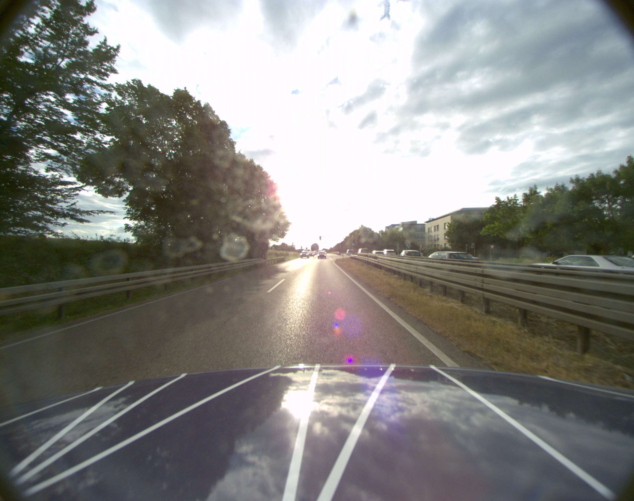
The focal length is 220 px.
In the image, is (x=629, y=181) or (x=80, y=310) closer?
(x=80, y=310)

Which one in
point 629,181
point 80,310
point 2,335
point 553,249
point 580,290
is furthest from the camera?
point 553,249

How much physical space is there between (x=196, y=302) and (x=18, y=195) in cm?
776

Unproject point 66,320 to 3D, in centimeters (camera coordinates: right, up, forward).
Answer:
(-694, -186, 613)

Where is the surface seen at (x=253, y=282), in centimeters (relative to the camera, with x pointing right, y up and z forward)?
(-356, -163, 1229)

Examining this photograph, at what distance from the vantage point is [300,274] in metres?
15.9

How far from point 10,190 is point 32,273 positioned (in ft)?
10.2

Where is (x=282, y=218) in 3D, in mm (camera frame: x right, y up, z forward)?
(-5116, 4918, 32075)

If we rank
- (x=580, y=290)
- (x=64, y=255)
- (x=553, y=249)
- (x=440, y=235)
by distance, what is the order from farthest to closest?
(x=440, y=235) > (x=553, y=249) > (x=64, y=255) > (x=580, y=290)

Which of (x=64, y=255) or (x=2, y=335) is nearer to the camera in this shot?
(x=2, y=335)

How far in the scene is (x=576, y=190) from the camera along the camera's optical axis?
2206 centimetres

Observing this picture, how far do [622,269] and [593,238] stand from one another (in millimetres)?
23328

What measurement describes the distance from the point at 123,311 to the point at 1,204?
5.99 metres

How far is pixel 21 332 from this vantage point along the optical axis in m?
5.43

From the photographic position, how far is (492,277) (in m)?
4.90

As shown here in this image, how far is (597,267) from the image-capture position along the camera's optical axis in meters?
9.15

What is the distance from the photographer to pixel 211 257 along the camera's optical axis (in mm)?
20033

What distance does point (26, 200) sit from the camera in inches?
329

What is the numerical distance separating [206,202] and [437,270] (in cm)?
1546

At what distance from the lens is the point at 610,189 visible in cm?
1957

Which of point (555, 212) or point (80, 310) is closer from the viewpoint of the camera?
point (80, 310)

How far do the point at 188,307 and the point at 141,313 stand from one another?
3.92 ft

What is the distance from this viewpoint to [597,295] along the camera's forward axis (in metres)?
2.91
